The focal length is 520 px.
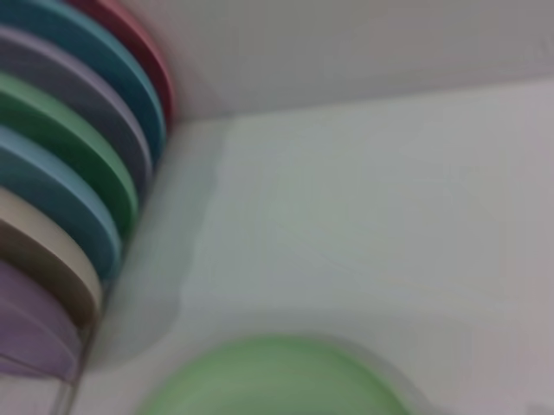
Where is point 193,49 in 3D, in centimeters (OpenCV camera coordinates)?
(-7.3, -13.0, 42.9)

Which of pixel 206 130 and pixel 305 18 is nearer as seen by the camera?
pixel 305 18

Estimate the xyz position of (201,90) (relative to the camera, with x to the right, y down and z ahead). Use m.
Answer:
(-0.073, -0.106, 0.470)

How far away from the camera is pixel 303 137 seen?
1.525 ft

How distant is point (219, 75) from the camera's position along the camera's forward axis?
0.452 m

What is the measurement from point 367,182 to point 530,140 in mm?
119

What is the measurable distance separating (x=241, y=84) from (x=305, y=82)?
56 millimetres

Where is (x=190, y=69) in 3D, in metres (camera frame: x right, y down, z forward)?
(-0.079, -0.119, 0.450)

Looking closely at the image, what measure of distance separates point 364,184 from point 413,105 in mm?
88

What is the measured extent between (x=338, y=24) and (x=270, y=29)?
0.052m

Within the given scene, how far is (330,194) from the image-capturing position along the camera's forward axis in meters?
0.413

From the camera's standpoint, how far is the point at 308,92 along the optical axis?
1.507 feet

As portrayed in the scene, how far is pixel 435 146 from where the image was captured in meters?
0.406

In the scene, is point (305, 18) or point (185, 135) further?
point (185, 135)

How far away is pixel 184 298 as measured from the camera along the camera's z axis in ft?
1.310

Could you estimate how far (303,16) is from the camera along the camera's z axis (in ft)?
1.264

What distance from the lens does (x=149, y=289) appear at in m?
0.416

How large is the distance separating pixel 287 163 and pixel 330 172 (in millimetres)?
43

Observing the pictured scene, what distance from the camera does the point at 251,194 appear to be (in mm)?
443

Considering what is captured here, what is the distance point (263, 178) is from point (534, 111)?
0.711ft
